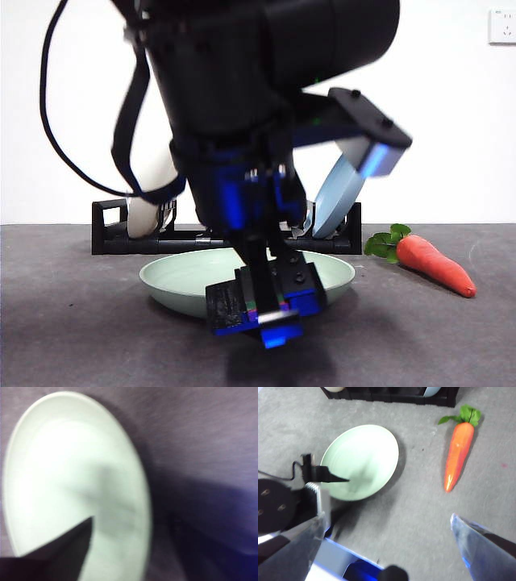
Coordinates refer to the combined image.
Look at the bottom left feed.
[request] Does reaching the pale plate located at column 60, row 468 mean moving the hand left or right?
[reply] left
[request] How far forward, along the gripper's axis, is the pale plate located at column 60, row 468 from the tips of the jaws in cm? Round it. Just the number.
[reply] 7
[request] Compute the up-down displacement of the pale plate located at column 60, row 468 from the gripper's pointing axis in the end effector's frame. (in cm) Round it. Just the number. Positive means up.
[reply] 2
